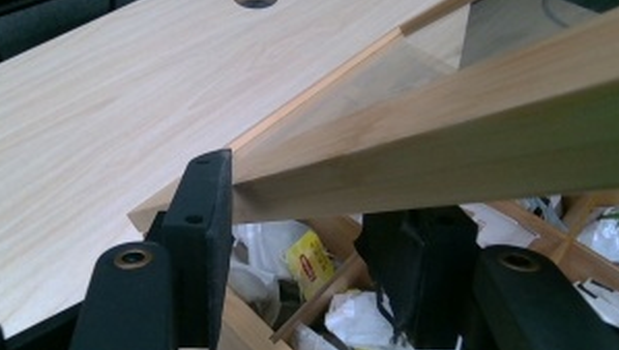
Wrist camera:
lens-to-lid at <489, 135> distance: 5.8 cm
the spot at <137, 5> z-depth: 46.1 cm
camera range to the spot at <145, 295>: 6.0 cm
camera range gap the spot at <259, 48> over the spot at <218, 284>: 35.2 cm
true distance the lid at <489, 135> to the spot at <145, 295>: 5.0 cm
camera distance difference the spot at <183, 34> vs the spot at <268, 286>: 23.1 cm
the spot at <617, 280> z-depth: 22.8 cm
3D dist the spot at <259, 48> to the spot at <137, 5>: 15.1 cm
